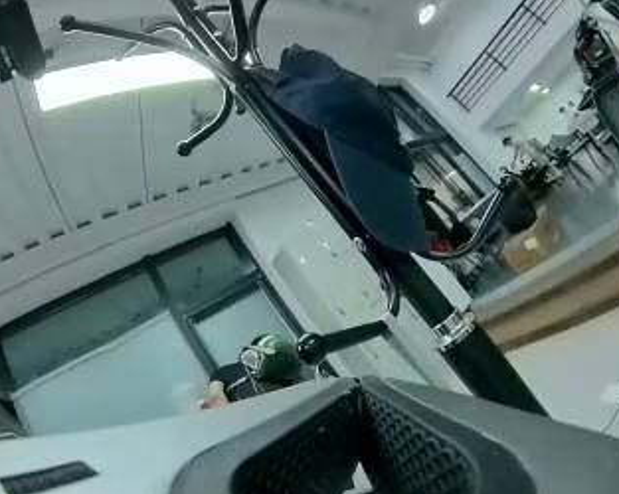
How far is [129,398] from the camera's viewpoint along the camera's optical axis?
2.323m

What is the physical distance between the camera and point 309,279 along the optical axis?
8.198ft

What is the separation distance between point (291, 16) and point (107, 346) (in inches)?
119.05

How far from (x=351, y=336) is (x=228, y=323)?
2885mm

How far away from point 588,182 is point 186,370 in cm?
512.9

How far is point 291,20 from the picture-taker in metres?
1.754

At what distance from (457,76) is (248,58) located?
7011 millimetres

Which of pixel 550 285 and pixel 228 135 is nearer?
pixel 550 285

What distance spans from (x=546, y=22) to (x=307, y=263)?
20.357 ft

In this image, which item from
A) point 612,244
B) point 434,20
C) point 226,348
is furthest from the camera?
point 434,20

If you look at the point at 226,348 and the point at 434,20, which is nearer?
the point at 226,348

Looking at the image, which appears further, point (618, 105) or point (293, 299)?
point (293, 299)

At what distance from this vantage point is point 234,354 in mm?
2767

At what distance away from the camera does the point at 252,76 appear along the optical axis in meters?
0.324

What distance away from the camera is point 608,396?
2.790ft

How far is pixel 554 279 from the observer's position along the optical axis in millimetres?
1849

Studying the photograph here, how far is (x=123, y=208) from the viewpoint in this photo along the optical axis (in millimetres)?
2547

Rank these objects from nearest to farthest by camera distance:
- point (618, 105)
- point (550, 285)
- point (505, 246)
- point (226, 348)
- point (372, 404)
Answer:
point (372, 404) → point (618, 105) → point (550, 285) → point (505, 246) → point (226, 348)

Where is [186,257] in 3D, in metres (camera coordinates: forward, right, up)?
(3.080, -1.277, -0.118)

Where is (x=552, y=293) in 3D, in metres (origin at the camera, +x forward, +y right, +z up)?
(1.842, 1.861, -0.389)

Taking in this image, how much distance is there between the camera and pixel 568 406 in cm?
103.7

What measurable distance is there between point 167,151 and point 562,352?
326.0 cm

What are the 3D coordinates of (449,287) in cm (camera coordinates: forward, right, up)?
(279.3, 140.8, -42.6)
